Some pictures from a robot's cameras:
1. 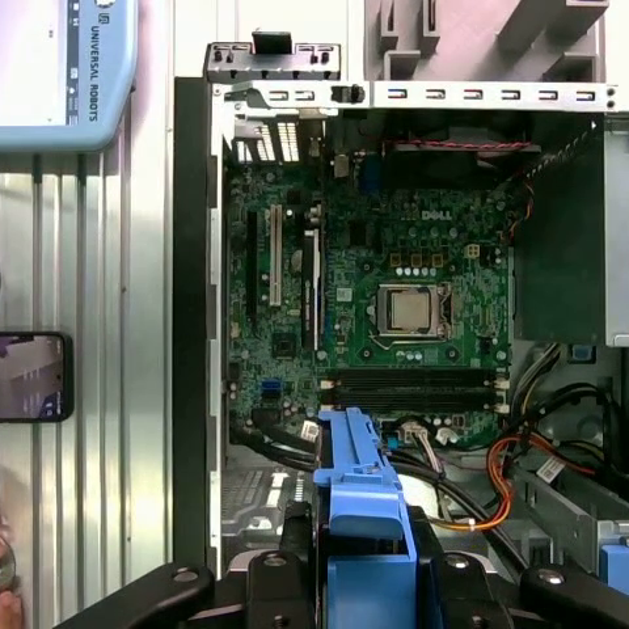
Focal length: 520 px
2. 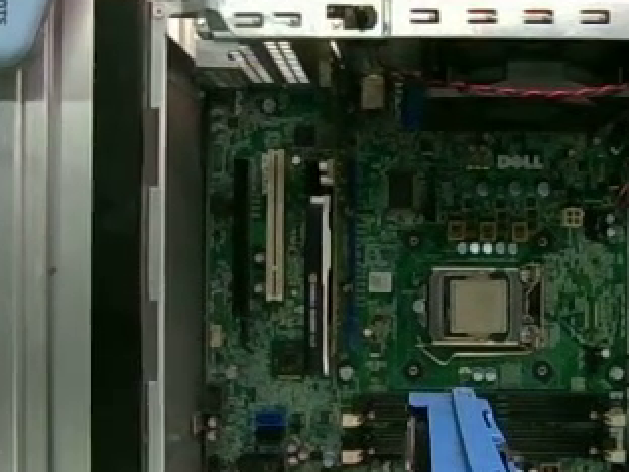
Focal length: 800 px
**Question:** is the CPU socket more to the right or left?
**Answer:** Right.

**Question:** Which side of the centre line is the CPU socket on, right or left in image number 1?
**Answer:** Right.

